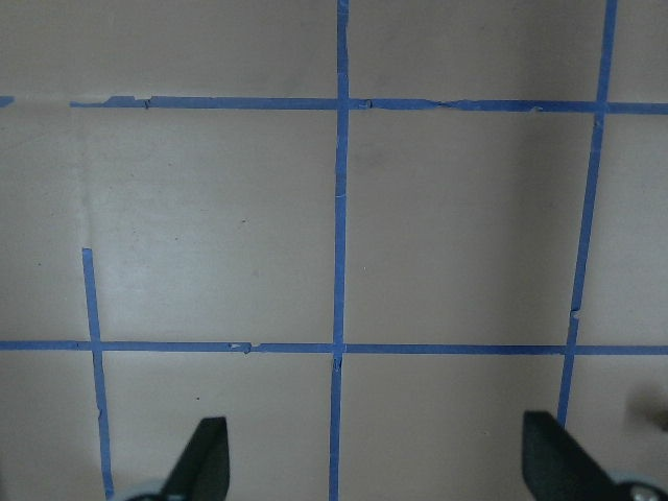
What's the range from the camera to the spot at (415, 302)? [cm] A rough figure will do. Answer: Looks like 48 cm.
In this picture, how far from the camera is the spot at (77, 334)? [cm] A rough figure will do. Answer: It's roughly 49 cm from the lens.
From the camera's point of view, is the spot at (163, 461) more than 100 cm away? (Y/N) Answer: N
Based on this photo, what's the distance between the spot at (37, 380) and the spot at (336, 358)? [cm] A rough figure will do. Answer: Just about 31 cm.
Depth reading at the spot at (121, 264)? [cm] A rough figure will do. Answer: The camera is 48 cm from the spot at (121, 264).
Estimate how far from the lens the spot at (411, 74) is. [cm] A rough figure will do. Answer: I'd estimate 44 cm.
